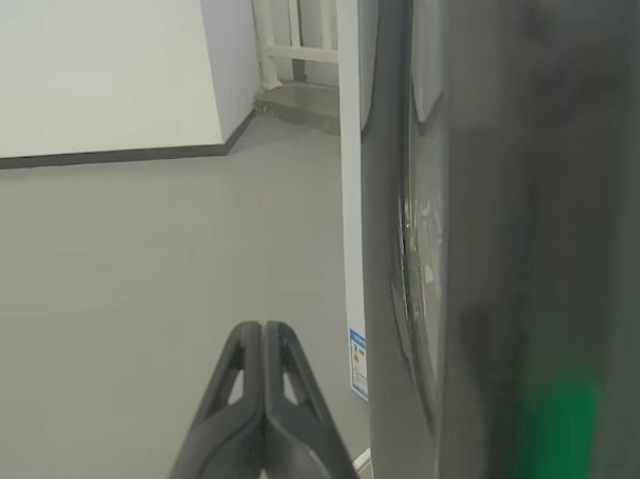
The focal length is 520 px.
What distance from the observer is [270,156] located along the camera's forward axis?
1.86 metres

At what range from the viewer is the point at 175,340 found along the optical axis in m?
0.93

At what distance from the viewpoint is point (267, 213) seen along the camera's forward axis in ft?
4.68

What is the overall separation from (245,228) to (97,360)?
0.57m

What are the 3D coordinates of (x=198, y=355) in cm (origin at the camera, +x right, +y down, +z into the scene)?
(-21.6, 20.5, 88.5)

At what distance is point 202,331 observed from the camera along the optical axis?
0.95m

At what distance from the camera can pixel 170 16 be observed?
4.952 ft

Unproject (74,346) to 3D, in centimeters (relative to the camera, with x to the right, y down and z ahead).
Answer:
(-46.7, 20.2, 91.5)

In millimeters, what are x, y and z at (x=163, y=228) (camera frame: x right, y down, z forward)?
(-418, -30, 1345)

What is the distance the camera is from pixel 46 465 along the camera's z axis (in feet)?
2.21

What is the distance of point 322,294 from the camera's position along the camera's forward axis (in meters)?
1.05

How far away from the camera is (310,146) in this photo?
1934 millimetres

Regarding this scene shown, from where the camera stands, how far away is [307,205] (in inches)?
57.35
